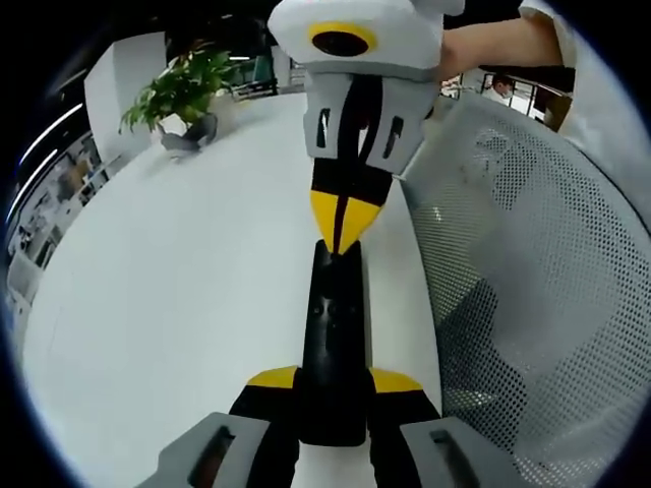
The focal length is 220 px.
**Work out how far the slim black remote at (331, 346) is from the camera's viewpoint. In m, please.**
0.114

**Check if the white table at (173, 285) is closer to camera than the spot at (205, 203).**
yes

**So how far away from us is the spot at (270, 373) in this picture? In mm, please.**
91

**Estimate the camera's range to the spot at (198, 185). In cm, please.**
28.6

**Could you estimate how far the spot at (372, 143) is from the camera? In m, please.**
0.109

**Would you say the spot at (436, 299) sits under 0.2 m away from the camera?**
yes

